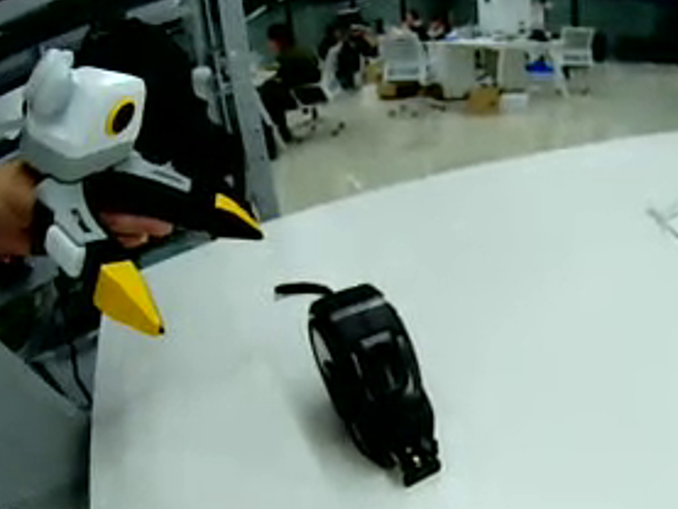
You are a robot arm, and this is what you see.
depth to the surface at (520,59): 170.6 inches
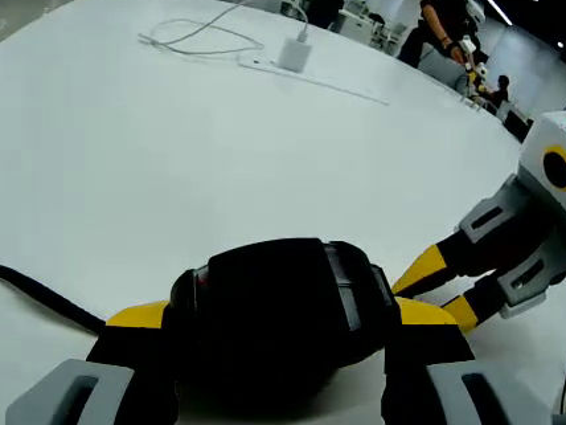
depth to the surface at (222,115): 10.8 inches
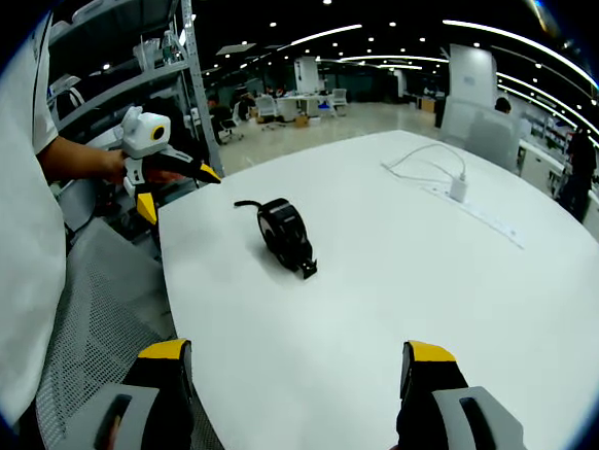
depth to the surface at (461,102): 29.0 inches
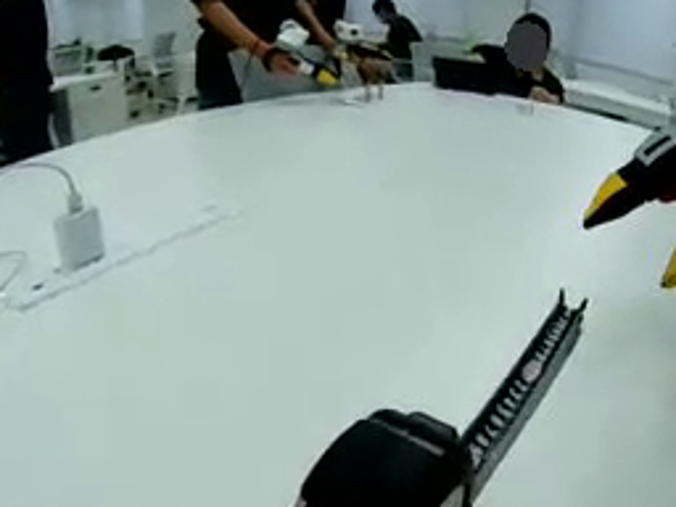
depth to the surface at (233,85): 59.0 inches
